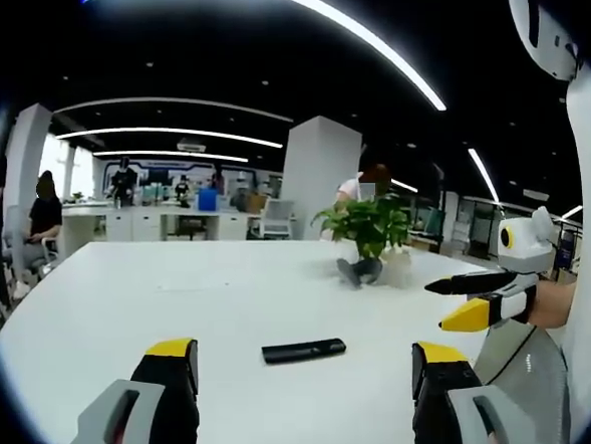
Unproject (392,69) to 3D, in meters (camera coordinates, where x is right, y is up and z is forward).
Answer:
(0.990, 1.651, 1.656)

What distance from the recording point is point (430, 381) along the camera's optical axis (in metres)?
0.06

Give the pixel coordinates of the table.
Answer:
[96,310]

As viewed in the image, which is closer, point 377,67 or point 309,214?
point 377,67

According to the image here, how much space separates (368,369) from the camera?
268 mm

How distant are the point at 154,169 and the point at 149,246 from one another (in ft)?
14.49

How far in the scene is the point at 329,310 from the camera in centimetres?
47.3

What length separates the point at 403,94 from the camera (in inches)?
80.43

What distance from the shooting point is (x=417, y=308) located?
486mm

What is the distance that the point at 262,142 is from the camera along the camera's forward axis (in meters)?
4.42

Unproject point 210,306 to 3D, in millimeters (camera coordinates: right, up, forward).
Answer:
(-194, -185, 421)

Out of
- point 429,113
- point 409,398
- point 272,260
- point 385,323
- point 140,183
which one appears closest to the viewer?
point 409,398

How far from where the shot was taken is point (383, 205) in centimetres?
76.0

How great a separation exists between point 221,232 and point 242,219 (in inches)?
12.59

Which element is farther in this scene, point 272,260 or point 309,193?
point 309,193

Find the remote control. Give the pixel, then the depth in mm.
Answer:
(303, 352), 301 mm

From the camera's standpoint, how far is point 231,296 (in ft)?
1.60

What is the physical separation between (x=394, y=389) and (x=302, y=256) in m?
0.76

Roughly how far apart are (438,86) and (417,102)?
1.655 ft
